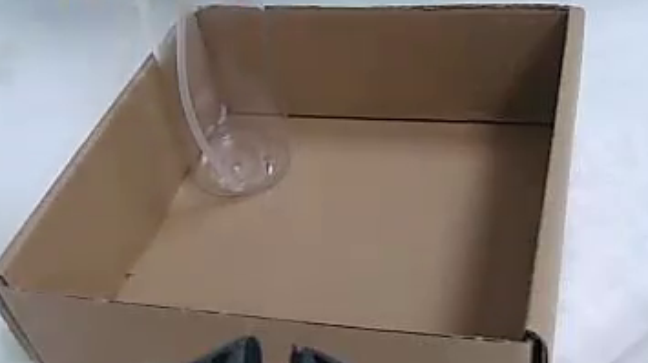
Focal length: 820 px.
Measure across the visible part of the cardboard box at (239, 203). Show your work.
Actual size: about 16.6 cm
Edge pixels: (56, 185), (561, 235)
Size in the image = sqrt((561 - 56)^2 + (235 - 185)^2) = 507 px
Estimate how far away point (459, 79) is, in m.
0.343
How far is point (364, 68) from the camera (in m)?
0.352
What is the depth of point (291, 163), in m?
0.356
